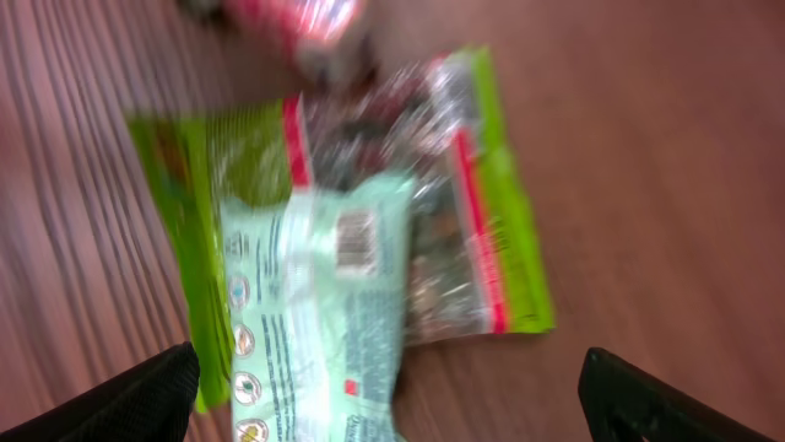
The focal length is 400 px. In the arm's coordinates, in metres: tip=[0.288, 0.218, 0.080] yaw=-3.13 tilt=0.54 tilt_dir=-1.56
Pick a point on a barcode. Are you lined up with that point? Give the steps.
Barcode: at (356, 228)
Where the gripper would land: (388, 330)
Error right in the image ≈ -0.013 m
Error up in the image ≈ 0.037 m
Image right, in the arm's axes = (cos(yaw), sin(yaw)) = (cos(-3.13), sin(-3.13)) = (-1.000, -0.012)
Image up, in the arm's axes = (-sin(yaw), cos(yaw)) = (0.012, -1.000)
Move = error right × image right + error up × image up = -0.013 × (-1.000, -0.012) + 0.037 × (0.012, -1.000) = (0.013, -0.037) m
Goal = tip + move = (0.288, 0.218) + (0.013, -0.037) = (0.301, 0.181) m
Length of the move = √(0.013² + (-0.037)²) = 0.039 m
Lined up (within 0.02 m)? 0.039 ≥ 0.02, so no
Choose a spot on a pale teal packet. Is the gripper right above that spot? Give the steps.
Pale teal packet: at (317, 249)
Where the gripper would land: (388, 330)
Error right in the image ≈ -0.028 m
Error up in the image ≈ 0.029 m
Image right, in the arm's axes = (cos(yaw), sin(yaw)) = (cos(-3.13), sin(-3.13)) = (-1.000, -0.012)
Image up, in the arm's axes = (-sin(yaw), cos(yaw)) = (0.012, -1.000)
Move = error right × image right + error up × image up = -0.028 × (-1.000, -0.012) + 0.029 × (0.012, -1.000) = (0.028, -0.029) m
Goal = tip + move = (0.288, 0.218) + (0.028, -0.029) = (0.316, 0.189) m
Length of the move = √(0.028² + (-0.029)²) = 0.040 m
Lined up (within 0.02 m)? 0.040 ≥ 0.02, so no
